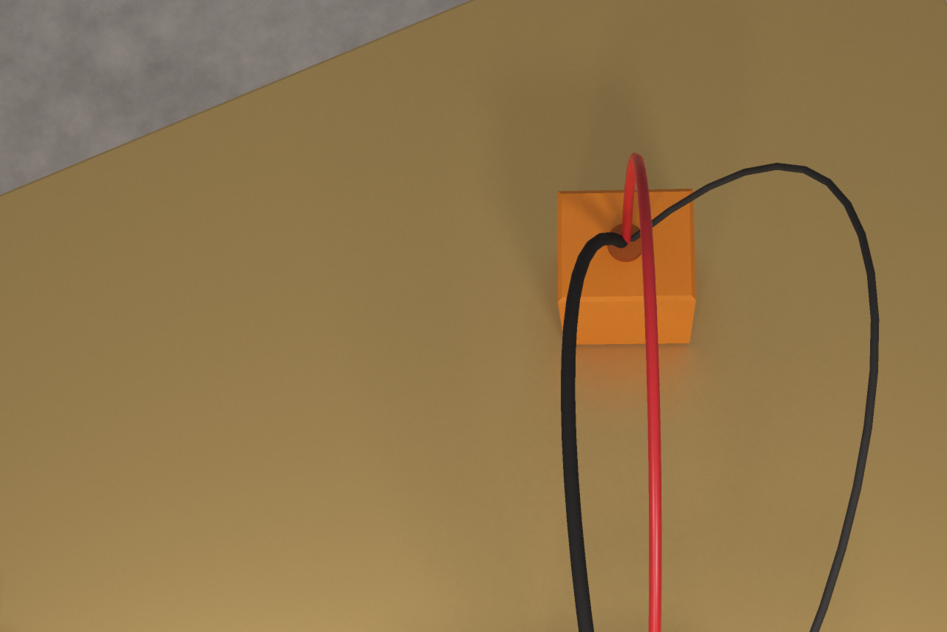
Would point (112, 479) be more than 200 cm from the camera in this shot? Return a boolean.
false

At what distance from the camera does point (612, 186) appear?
94.7 cm

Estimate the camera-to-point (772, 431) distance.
90.8 cm

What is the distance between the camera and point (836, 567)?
60.8 cm

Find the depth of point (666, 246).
83.9 cm

